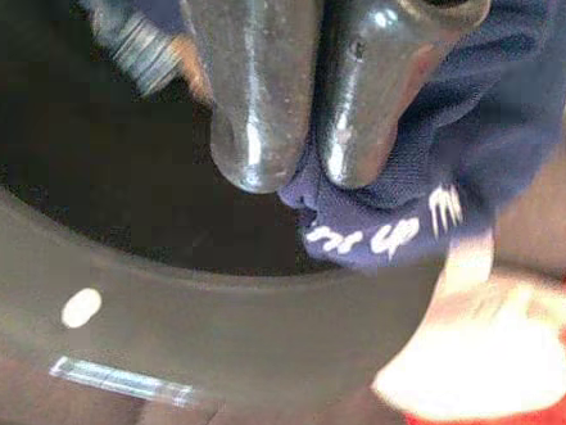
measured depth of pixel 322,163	9.0 cm.
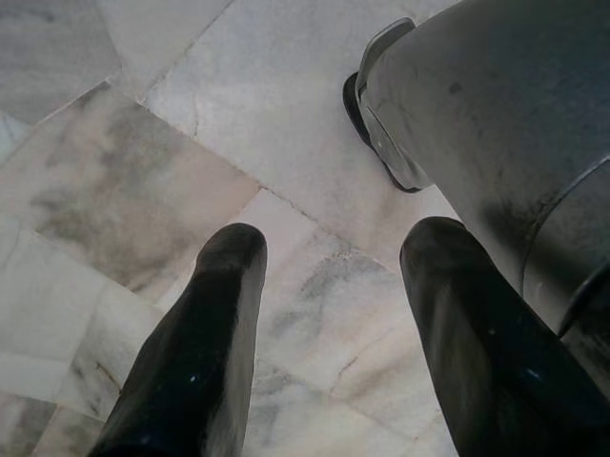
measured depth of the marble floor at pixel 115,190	60.4 cm.
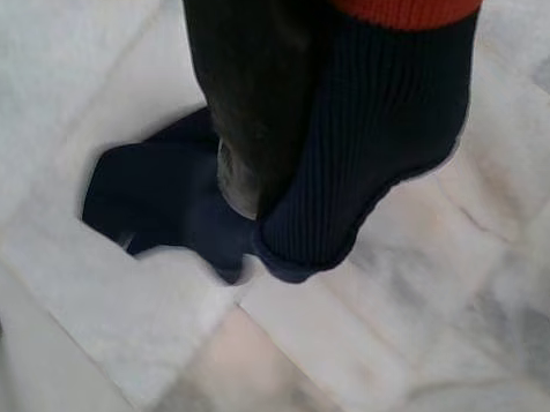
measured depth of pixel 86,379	65.4 cm.
